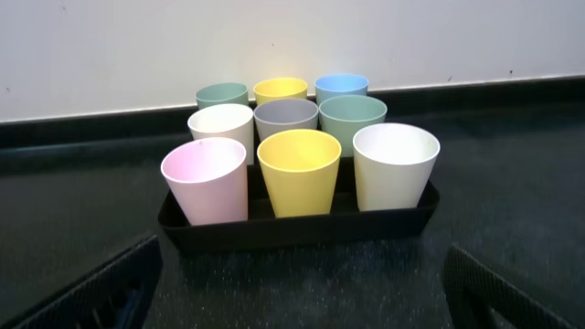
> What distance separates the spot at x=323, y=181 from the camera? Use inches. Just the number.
10.2
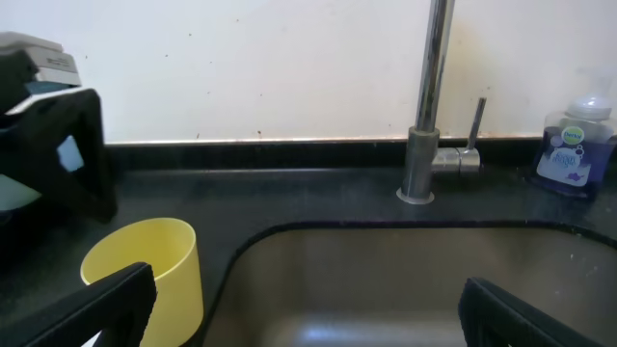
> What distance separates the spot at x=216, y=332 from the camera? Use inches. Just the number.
10.4
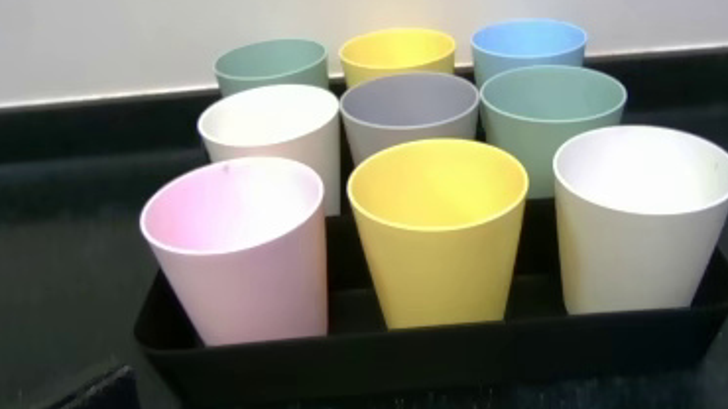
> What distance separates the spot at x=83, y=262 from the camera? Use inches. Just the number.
16.0
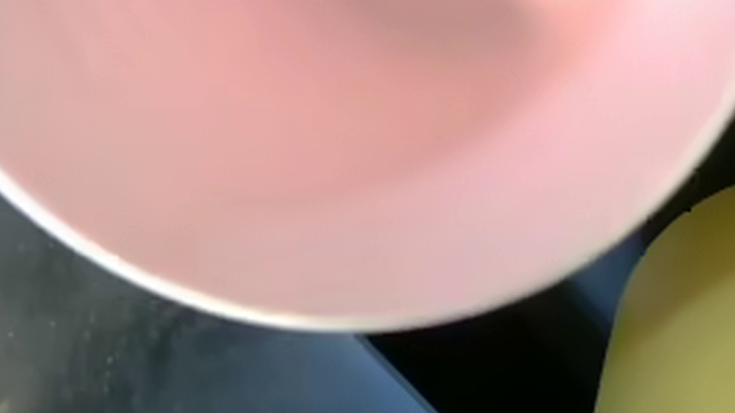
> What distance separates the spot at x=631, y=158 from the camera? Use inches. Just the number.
3.1
